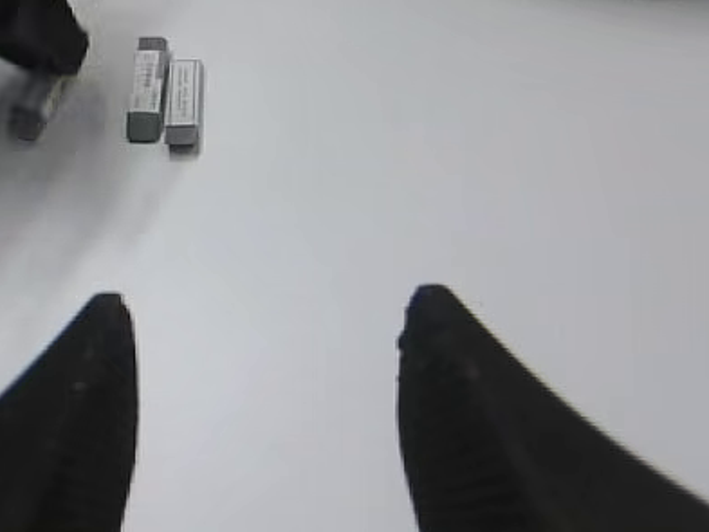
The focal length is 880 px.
**For my depth test, please say which of pixel 130,195 and pixel 42,478 is the farther object.**
Farther: pixel 130,195

**what is distance of pixel 2,273 to the camera**
The camera is 14.9 in from pixel 2,273.

**Range to pixel 469,385?**
Maybe 3.7 in.

**Pixel 266,103 — depth?**
I'd estimate 17.3 in.

**Between pixel 495,529 and pixel 639,192, which is further from where the shot was taken?**
It would be pixel 639,192.

